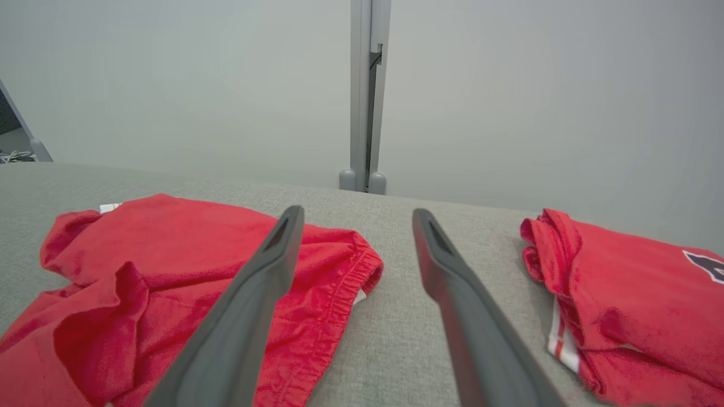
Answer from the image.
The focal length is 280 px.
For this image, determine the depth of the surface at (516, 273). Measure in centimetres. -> 22.6
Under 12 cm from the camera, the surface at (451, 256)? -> Yes.
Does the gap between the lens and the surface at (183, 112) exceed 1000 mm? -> No.
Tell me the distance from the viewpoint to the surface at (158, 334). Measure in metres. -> 0.145
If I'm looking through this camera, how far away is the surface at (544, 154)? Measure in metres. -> 0.517
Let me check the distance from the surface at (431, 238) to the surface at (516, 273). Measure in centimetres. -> 18.0
